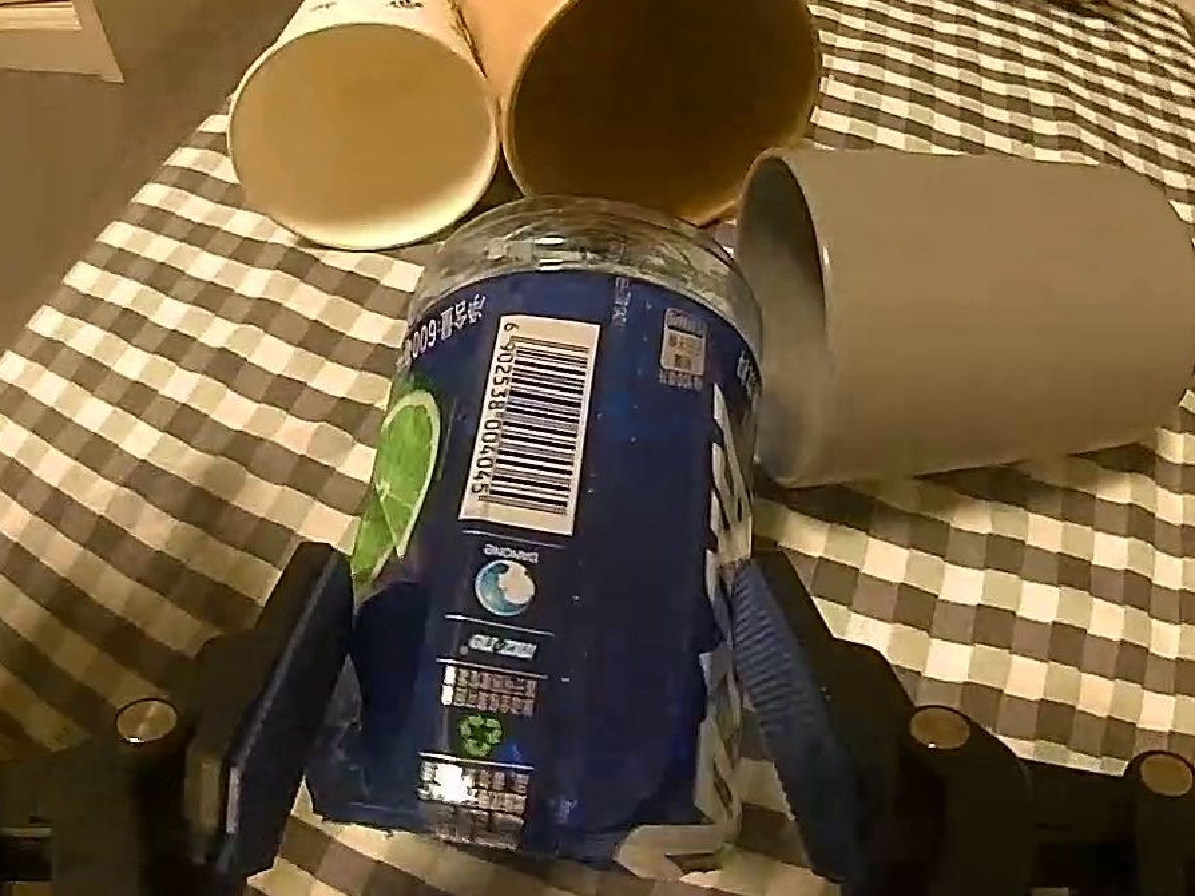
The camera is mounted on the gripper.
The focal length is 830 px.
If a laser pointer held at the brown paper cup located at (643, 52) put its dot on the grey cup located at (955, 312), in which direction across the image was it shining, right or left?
Right
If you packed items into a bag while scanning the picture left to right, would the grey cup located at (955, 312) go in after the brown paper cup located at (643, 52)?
Yes
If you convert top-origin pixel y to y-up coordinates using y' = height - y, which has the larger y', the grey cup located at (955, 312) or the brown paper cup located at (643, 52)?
The brown paper cup
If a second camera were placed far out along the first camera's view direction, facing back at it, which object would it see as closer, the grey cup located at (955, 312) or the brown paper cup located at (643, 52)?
The brown paper cup
